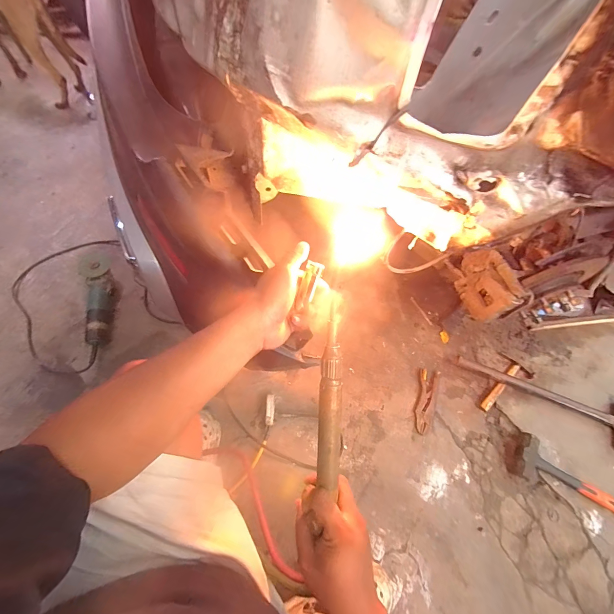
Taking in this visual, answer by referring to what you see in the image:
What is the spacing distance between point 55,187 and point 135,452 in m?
1.259

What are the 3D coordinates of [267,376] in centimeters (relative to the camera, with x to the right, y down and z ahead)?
(-11.8, 20.5, 89.6)

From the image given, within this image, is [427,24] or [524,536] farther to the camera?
[524,536]

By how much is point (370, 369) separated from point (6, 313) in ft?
3.575

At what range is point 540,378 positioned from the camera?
1005 mm

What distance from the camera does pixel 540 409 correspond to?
0.966 m

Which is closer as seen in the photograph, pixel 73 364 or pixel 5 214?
pixel 73 364

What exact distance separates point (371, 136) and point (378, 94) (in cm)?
4.1

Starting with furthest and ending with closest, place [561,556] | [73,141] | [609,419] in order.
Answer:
[73,141] → [609,419] → [561,556]

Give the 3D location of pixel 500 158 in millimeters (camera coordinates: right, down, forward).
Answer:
(203, -156, 316)

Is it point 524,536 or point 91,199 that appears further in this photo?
point 91,199

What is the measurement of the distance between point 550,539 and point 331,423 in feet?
3.088

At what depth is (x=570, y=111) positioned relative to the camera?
0.834 ft

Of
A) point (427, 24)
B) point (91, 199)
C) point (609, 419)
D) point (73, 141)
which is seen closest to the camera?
point (427, 24)

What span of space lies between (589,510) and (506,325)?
0.567 meters

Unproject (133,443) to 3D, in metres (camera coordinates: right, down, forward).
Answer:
(-0.179, 0.141, 0.310)

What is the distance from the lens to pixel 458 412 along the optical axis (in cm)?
95.1

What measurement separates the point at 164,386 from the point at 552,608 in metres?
1.118

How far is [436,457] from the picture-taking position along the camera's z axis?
892 millimetres

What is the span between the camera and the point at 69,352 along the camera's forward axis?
0.819 metres

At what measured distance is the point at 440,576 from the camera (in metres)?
0.759

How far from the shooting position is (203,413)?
779 millimetres

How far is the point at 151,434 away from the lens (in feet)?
1.049
